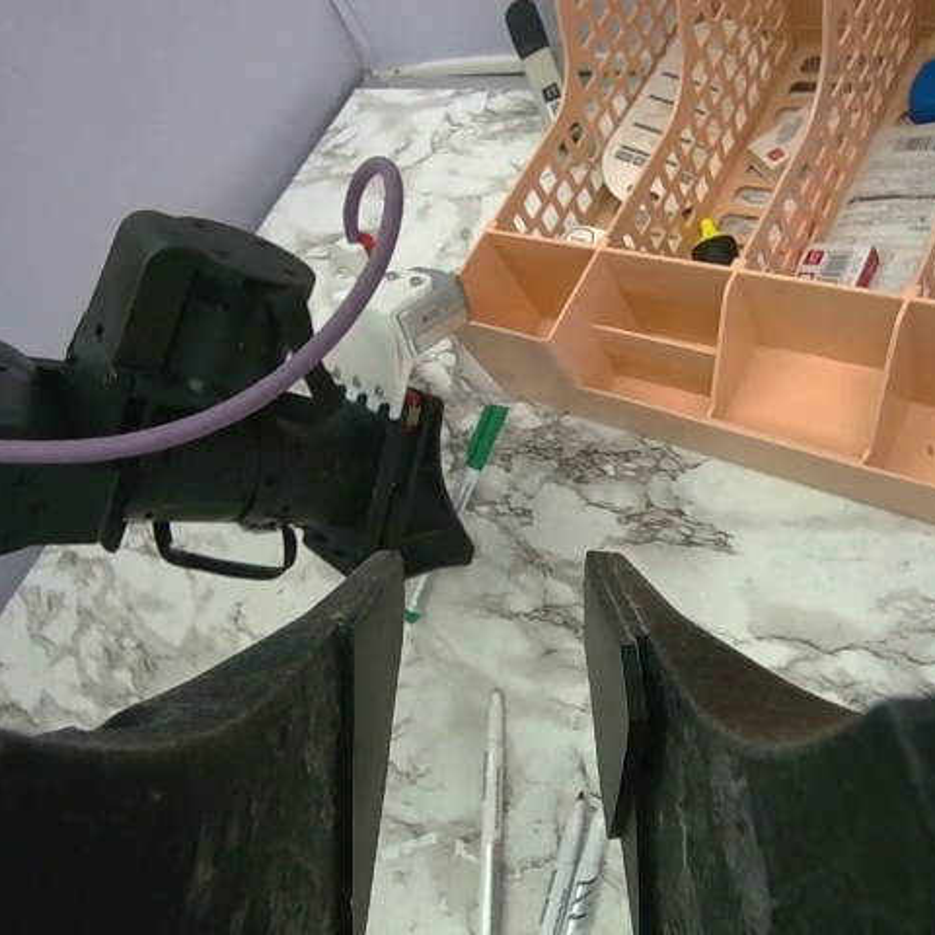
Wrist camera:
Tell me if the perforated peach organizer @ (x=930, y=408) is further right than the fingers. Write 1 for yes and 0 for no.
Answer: 1
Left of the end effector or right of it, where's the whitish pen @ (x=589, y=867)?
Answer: In the photo, the whitish pen @ (x=589, y=867) is found to the right of the gripper.
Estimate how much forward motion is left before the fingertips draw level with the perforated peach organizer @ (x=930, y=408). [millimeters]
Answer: Depth-wise, along the approach, the perforated peach organizer @ (x=930, y=408) lies in front of the fingers by 189 millimeters.
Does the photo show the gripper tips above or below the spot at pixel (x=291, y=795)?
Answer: The gripper tips appear above the spot at pixel (x=291, y=795) in the photo.
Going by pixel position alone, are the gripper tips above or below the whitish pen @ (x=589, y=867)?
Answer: In the photo, the gripper tips are above the whitish pen @ (x=589, y=867).
